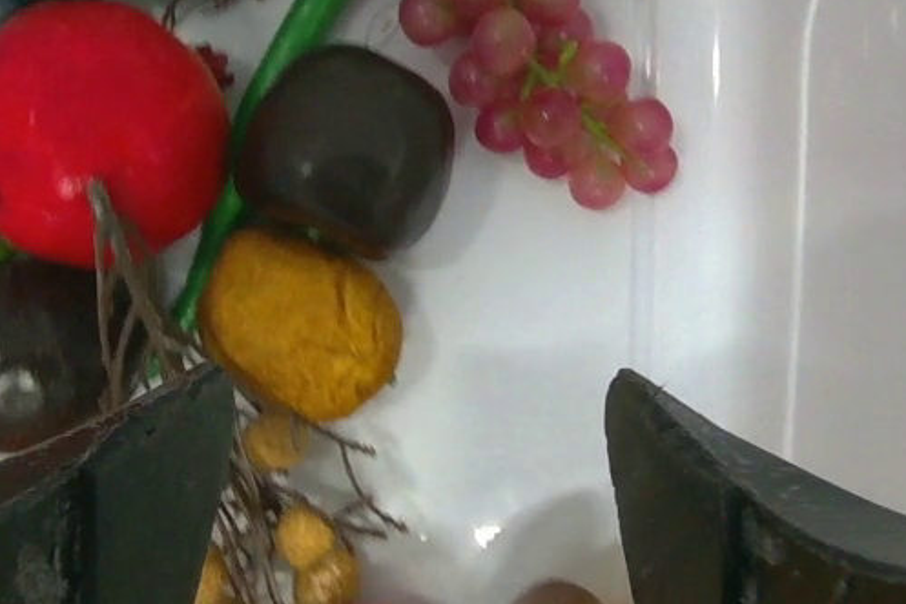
1. which way to nudge the arm for the red round fruit @ (82, 99), left or right
Left
2. to reach the dark round fruit @ (8, 345) do the jaws go right? Write 1 for yes and 0 for no.
0
3. How far is the dark round fruit @ (8, 345) in front of your fingers, counting only the direction they point? A rough figure will do. Spell it out.
Four centimetres
